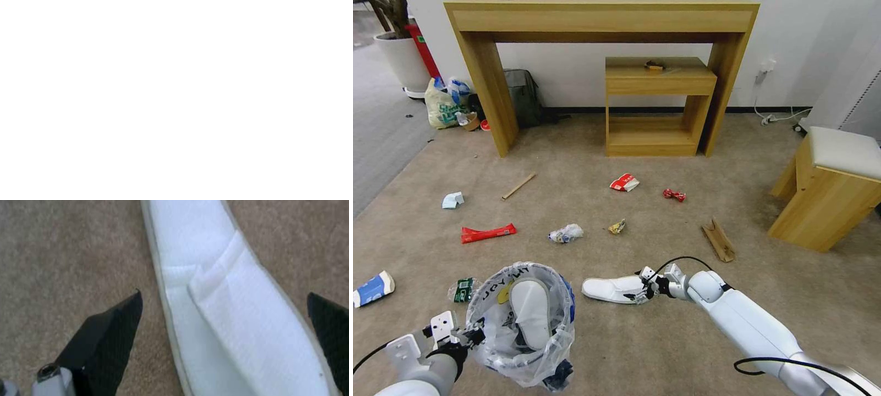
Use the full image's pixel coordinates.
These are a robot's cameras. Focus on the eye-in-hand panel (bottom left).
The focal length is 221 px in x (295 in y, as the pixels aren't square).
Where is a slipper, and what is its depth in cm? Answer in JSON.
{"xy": [224, 336], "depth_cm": 16.4}
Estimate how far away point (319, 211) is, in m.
0.23
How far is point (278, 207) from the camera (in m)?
0.23
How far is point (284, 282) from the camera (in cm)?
20.6
